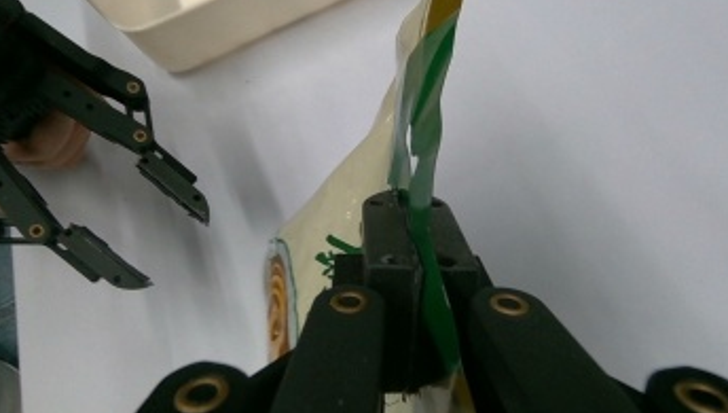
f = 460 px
The z-distance from the camera to point (502, 234) is 0.229m.
The z-distance from the camera to point (667, 225) is 0.217m.
The z-distance from the camera to point (724, 356) is 0.191m.
The z-distance from the camera to point (508, 174) is 0.241m.
